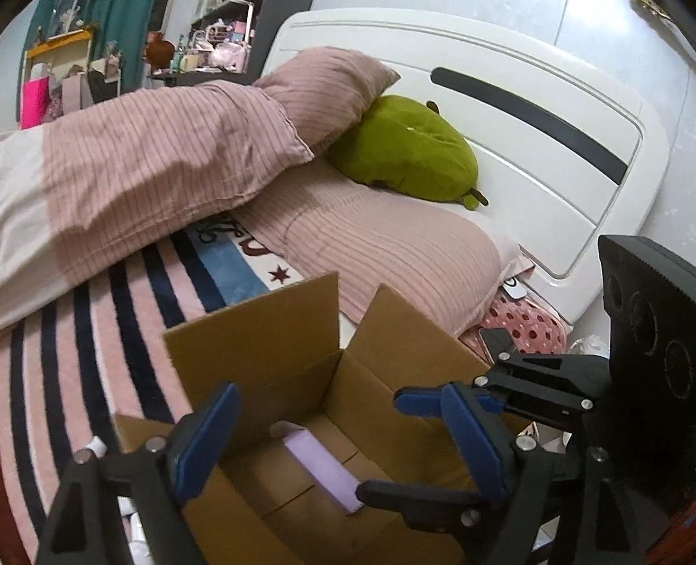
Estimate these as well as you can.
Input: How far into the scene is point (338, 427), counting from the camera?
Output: 27.8 cm.
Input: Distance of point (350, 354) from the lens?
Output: 23.2 cm.
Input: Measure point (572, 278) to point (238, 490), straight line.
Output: 68.5 cm.
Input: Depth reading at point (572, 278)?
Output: 49.3 cm.
